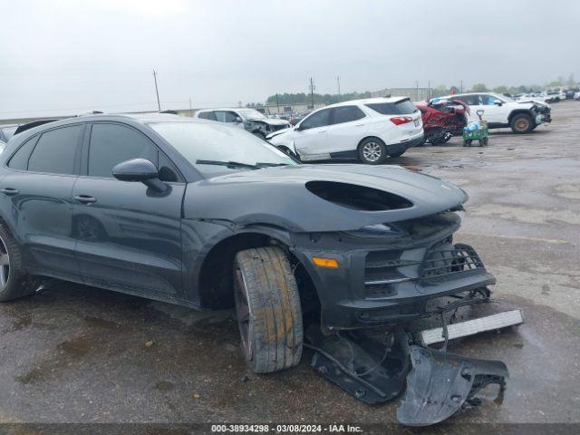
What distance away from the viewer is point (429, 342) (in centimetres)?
282

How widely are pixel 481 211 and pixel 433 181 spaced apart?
3.85 m

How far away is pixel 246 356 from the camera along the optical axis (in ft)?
9.62

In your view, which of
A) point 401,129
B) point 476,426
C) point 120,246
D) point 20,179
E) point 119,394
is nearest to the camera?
point 476,426

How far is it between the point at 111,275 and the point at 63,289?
131 centimetres

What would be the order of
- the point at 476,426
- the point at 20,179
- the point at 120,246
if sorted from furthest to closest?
the point at 20,179 > the point at 120,246 > the point at 476,426

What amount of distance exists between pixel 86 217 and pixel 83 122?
0.84 m

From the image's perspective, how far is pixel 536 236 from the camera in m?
5.30

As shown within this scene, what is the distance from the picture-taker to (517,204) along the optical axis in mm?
6922

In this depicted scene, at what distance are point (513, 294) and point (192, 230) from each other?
2.56 metres

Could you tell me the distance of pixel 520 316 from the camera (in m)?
3.11

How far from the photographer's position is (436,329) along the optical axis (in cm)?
287

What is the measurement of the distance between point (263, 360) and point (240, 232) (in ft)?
2.44

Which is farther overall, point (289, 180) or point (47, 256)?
point (47, 256)

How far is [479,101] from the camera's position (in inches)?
738

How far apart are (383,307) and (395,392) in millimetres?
462

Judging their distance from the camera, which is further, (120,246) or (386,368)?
(120,246)

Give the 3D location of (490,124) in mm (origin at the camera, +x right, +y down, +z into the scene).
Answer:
(7864, -3639, 18750)

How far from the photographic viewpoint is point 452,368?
245cm

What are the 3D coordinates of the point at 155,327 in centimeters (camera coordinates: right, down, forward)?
(-101, 83, 360)

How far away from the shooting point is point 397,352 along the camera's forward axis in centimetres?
279

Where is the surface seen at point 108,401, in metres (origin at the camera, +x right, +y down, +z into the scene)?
(-1.03, 1.04, 2.71)
